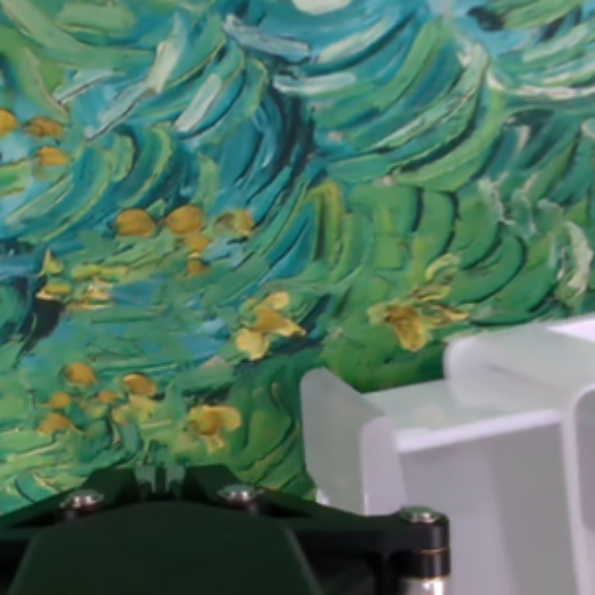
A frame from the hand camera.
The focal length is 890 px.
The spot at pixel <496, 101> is 0.0 cm above the table.
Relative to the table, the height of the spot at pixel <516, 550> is 1.6 cm.
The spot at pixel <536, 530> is 2.4 cm above the table.
